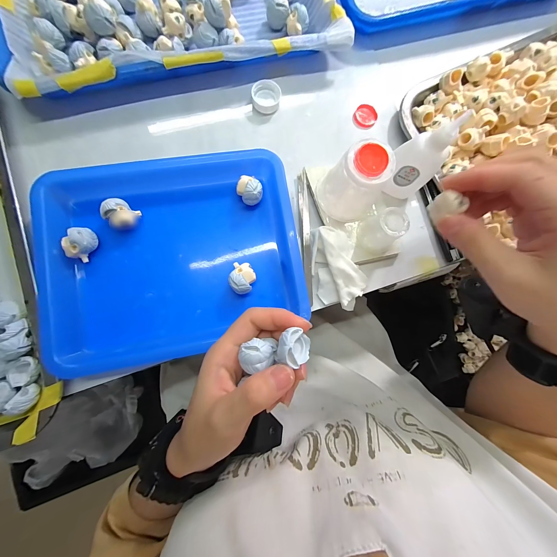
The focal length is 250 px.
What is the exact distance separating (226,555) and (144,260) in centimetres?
22.5

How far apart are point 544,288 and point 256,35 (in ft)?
1.151

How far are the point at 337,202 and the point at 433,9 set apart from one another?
0.265m

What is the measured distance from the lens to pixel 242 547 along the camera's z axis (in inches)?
5.79

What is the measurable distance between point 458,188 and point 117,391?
3.217 feet

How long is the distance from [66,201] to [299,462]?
300mm

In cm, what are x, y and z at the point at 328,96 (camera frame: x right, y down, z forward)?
(5.6, -20.1, 27.3)

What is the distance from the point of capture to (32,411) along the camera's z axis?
0.658 ft

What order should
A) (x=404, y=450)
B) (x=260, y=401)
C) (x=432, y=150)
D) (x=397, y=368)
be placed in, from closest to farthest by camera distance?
(x=260, y=401), (x=404, y=450), (x=432, y=150), (x=397, y=368)

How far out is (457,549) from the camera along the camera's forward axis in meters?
0.135

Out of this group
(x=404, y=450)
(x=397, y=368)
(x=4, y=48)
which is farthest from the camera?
(x=397, y=368)

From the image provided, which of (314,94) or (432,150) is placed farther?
(314,94)

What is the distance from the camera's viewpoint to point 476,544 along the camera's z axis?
13.8 centimetres

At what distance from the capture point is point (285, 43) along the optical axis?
0.802 ft

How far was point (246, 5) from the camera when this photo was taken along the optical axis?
27.4 centimetres

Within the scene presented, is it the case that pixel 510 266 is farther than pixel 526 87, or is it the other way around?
pixel 526 87

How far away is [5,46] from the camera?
0.225 m

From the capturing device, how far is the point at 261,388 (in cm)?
14.0

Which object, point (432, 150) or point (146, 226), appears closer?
point (432, 150)

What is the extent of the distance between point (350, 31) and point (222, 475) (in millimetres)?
427

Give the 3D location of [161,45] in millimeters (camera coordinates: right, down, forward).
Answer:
(-113, -226, 239)

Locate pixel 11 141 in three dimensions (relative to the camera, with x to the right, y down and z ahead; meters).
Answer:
(-0.247, -0.126, 0.227)

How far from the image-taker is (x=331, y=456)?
189 millimetres
